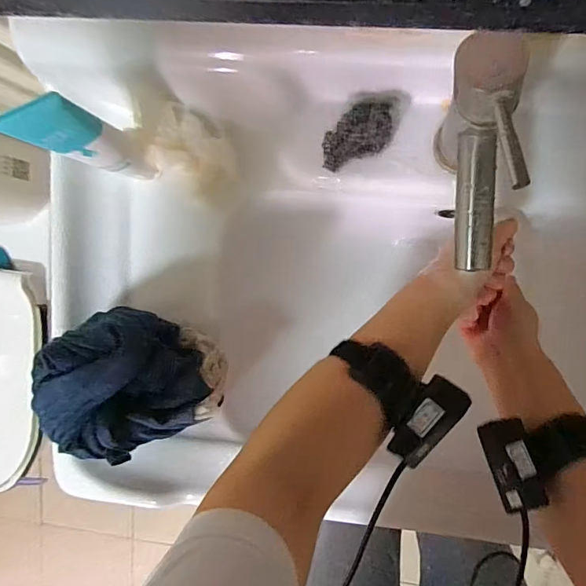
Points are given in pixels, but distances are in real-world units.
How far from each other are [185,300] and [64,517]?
140.7 cm

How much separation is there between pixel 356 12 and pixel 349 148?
0.289 meters

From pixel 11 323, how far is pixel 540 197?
4.429 feet

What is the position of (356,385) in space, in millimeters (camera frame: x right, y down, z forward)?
(50, 70, 332)

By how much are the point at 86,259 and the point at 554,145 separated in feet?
1.598

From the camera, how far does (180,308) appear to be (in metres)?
0.532

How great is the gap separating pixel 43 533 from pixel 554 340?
171.0 cm

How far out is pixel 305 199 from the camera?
0.545 metres

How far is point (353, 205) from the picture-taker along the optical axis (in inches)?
22.33

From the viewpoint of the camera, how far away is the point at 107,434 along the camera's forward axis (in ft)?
1.536

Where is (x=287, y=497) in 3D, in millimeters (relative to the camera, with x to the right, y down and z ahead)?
(-1, 140, 301)

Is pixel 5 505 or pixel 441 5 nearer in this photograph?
pixel 441 5

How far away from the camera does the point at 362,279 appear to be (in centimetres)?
59.7

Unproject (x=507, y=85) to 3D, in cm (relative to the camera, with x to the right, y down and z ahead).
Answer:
(13.2, -12.5, 26.8)

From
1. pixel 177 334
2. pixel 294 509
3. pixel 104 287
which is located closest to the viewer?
pixel 294 509

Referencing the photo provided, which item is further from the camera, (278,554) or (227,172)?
(227,172)

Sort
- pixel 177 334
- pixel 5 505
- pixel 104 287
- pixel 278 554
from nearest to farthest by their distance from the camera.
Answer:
pixel 278 554, pixel 177 334, pixel 104 287, pixel 5 505

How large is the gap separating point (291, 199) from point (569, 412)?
0.366 metres

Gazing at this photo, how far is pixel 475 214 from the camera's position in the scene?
1.093 feet

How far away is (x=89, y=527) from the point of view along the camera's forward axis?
1.615 meters

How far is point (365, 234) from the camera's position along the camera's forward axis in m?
0.581

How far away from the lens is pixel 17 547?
1603 mm
